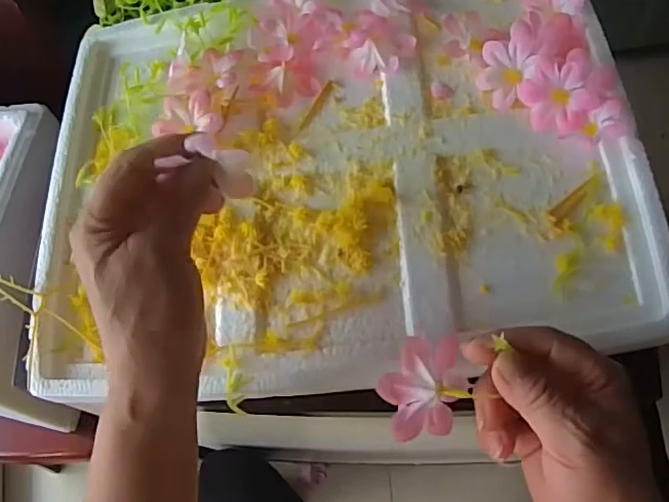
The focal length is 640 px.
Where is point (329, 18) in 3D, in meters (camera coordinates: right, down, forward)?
(-0.004, -0.162, 0.423)

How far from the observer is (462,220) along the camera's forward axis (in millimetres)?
376

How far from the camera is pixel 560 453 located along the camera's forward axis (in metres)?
0.252

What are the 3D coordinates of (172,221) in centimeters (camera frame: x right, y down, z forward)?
(-7.2, -1.3, 27.7)

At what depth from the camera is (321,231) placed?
0.388 metres

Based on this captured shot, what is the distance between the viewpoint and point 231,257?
388 millimetres

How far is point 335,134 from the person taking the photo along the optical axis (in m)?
0.413

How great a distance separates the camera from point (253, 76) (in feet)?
1.421

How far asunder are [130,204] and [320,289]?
136 mm

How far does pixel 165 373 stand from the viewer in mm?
275

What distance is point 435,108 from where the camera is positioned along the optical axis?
40.7 cm

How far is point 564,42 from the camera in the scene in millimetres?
387

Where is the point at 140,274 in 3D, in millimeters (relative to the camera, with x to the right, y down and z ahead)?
(-83, 11, 264)
